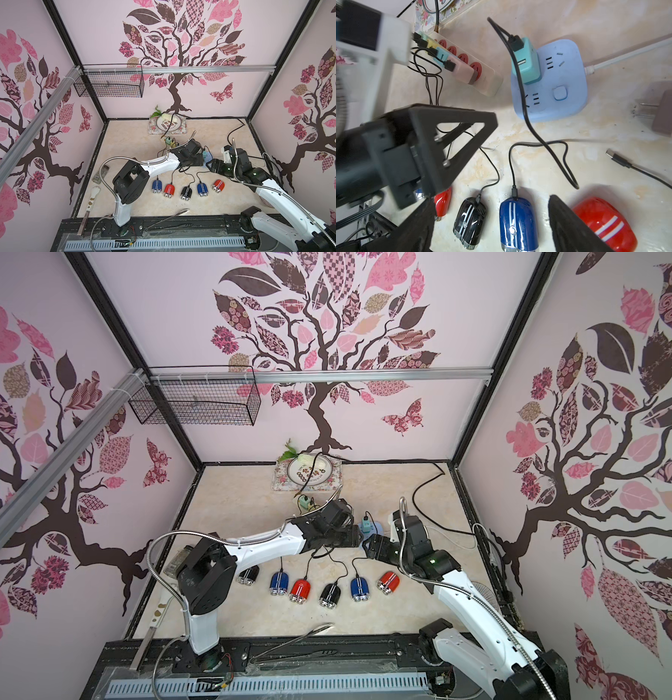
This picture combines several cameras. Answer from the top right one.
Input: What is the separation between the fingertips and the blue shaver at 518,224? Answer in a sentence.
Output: From the fingertips, the distance to the blue shaver at 518,224 comes to 140 millimeters.
